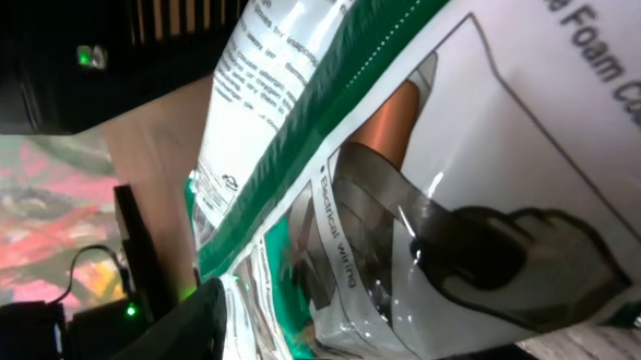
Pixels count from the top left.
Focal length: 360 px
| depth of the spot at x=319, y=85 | 85 millimeters |
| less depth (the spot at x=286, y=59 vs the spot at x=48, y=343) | the spot at x=286, y=59 |
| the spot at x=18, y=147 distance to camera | 751 millimeters |
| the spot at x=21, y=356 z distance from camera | 311 millimeters |
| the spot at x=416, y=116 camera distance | 70 millimeters |
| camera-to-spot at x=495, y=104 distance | 62 millimeters |
